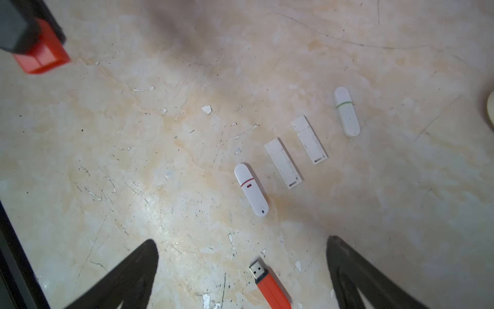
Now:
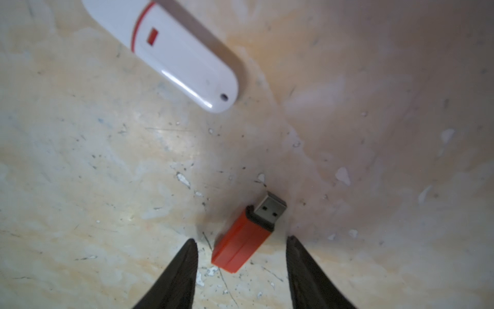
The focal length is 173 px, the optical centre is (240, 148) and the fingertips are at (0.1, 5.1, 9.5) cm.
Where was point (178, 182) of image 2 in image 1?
[228, 238]
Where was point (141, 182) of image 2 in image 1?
[211, 231]
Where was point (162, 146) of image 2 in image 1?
[229, 219]
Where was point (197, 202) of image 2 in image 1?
[231, 252]
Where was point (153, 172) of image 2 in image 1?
[219, 228]
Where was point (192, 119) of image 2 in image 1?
[246, 213]
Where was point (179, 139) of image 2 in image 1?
[237, 219]
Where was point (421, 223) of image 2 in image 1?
out of view
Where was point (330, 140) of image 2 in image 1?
[295, 245]
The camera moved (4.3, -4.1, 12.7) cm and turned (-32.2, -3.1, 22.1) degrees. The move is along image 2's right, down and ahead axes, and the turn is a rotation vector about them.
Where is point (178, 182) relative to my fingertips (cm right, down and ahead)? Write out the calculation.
Match in image 1: (228, 238)
Lens distortion: small
Without the rotation = (228, 238) rotated by (32.2, 3.1, -22.1) degrees = (251, 132)
Shift in x = 251 - 178 = 73 px
Pixels from centre = 251 - 240 = 11 px
Depth = (focal length · move right - pixels from centre · move ahead) / shift = (173 · 4.3 - 11 · 12.7) / 73 = (743.9 - 139.7) / 73 = 604.2 / 73 = 8.3 cm
Right of the camera = (x - centre x) · depth / focal length = (178 - 240) · 8.3 / 173 = -3.0 cm
Down from the camera = (y - centre y) · depth / focal length = (182 - 148) · 8.3 / 173 = 1.6 cm
Offset = (right, down, depth) - fingertips = (-3.0, 1.6, 8.3) - (0.1, 5.1, 9.5) = (-3.1, -3.5, -1.2) cm
Between the fingers? no
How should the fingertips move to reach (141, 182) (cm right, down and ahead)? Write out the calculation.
Match in image 1: (211, 231)
Lens distortion: small
Without the rotation = (211, 231) rotated by (32.2, 3.1, -22.1) degrees = (235, 133)
Shift in x = 235 - 141 = 94 px
Pixels from centre = 235 - 240 = -5 px
Depth = (focal length · move right - pixels from centre · move ahead) / shift = (173 · 4.3 - (-5) · 12.7) / 94 = (743.9 - (-63.5)) / 94 = 807.4 / 94 = 8.6 cm
Right of the camera = (x - centre x) · depth / focal length = (141 - 240) · 8.6 / 173 = -4.9 cm
Down from the camera = (y - centre y) · depth / focal length = (182 - 148) · 8.6 / 173 = 1.7 cm
Offset = (right, down, depth) - fingertips = (-4.9, 1.7, 8.6) - (0.1, 5.1, 9.5) = (-5.0, -3.4, -0.9) cm
Between the fingers? no
